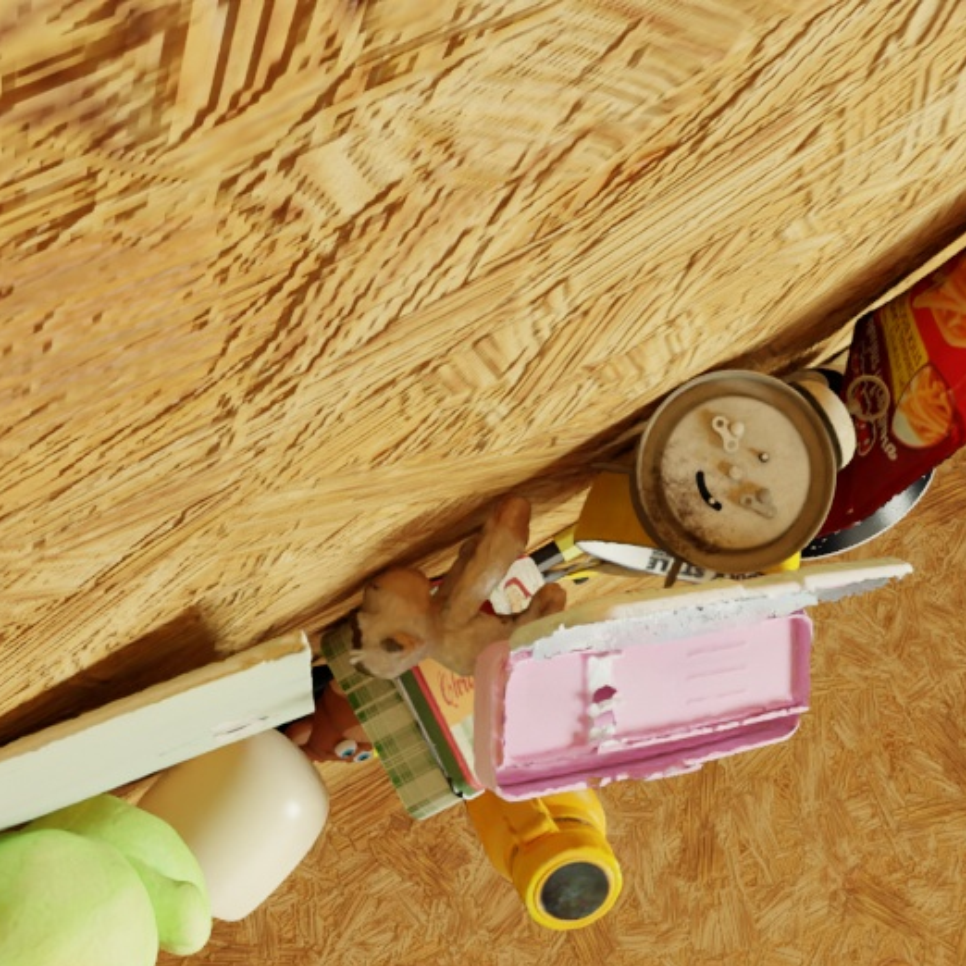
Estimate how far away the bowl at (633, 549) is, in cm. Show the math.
Edges: (561, 553), (799, 553)
True size ~ 12.3 cm
Size in pixels = 799 - 561 = 238 px
Focal length ~ 1700 px
Depth = focal length * true size / size in pixels = 1700 * 12.3 / 238 = 87.9 cm
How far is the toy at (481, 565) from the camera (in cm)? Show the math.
Edges: (356, 663), (527, 558)
True size ~ 9.6 cm
Size in pixels = sqrt((527 - 356)**2 + (663 - 558)**2) = 201 px
Depth = focal length * true size / size in pixels = 1700 * 9.6 / 201 = 81.2 cm
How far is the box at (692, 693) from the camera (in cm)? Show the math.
Edges: (490, 649), (886, 583)
True size ~ 18.9 cm
Size in pixels = sqrt((886 - 490)**2 + (649 - 583)**2) = 401 px
Depth = focal length * true size / size in pixels = 1700 * 18.9 / 401 = 80.1 cm
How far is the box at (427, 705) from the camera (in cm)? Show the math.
Edges: (312, 658), (542, 583)
True size ~ 13.6 cm
Size in pixels = sqrt((542 - 312)**2 + (658 - 583)**2) = 242 px
Depth = focal length * true size / size in pixels = 1700 * 13.6 / 242 = 95.5 cm
